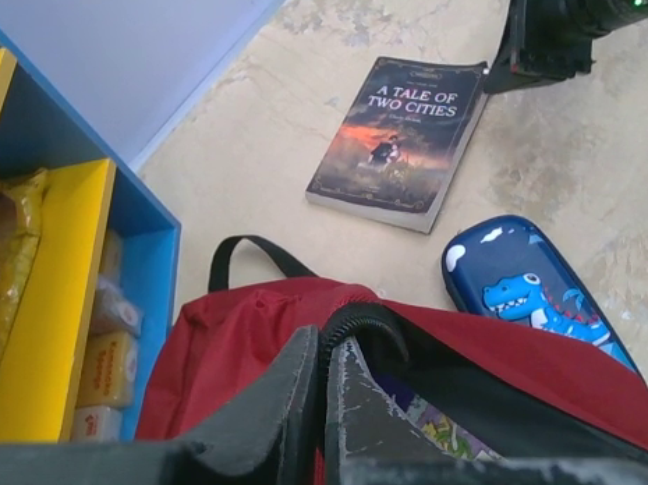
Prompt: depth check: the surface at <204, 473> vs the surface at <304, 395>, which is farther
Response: The surface at <304, 395>.

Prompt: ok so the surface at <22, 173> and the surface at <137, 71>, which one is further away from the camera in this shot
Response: The surface at <137, 71>.

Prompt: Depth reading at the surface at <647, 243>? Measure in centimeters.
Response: 49.5 cm.

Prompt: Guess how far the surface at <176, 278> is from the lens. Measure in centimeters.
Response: 61.3 cm.

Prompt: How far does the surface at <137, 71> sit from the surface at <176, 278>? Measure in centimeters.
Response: 27.3 cm.

